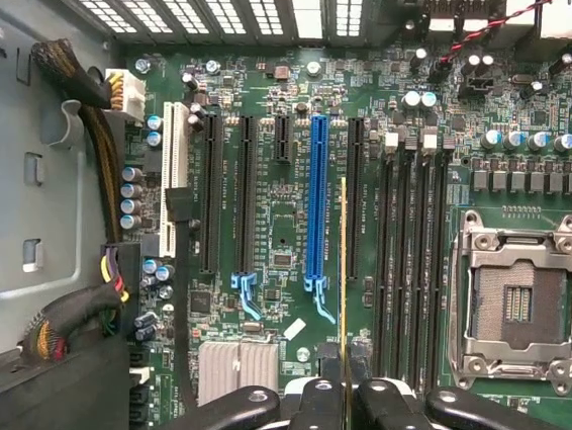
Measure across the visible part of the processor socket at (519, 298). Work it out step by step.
True size ≈ 8.5 cm
Opposite edges: (516, 379), (522, 229)
Size in the image = √((522 - 516)² + (379 - 229)²) = 150 px
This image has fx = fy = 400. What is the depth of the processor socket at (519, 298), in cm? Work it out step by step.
Distance = focal length × true size / size in the image = 400 × 8.5 / 150 = 22.7 cm
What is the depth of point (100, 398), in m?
0.188
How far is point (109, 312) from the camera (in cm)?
20.0
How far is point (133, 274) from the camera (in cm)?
22.7
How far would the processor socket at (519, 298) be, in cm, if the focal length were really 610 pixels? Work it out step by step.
Distance = focal length × true size / size in the image = 610 × 8.5 / 150 = 34.6 cm
